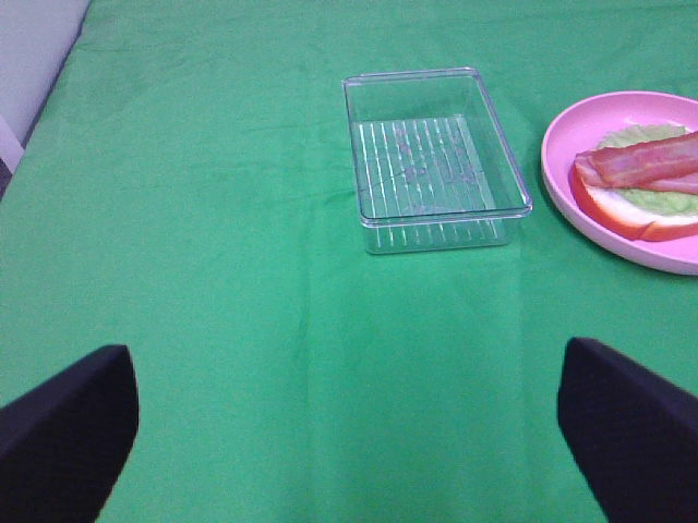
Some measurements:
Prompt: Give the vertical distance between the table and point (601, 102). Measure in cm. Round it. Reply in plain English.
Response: Its height is 3 cm.

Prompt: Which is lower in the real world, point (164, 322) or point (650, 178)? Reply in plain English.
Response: Point (164, 322) is lower.

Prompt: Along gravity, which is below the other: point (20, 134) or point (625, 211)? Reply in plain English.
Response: It's point (20, 134).

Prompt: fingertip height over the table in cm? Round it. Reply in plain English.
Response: The tips are 24 cm up.

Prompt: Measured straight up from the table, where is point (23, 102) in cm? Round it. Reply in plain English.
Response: Its height is 2 cm.

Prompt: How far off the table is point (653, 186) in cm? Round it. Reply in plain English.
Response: It's 3 cm up.

